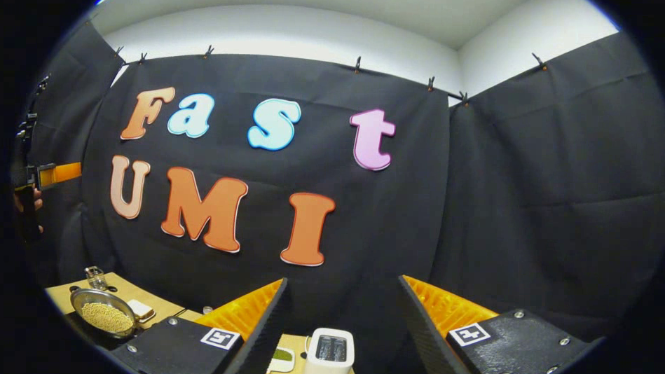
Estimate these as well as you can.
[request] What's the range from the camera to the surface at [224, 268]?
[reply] About 72.4 cm.
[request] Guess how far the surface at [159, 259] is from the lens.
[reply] About 67.7 cm.
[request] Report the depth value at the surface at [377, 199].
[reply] About 79.2 cm.
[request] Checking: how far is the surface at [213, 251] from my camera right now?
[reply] About 72.1 cm.
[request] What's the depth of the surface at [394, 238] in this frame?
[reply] About 77.3 cm.
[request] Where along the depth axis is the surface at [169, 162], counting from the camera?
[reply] About 71.4 cm.
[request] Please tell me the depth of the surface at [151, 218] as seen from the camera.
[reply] About 68.4 cm.
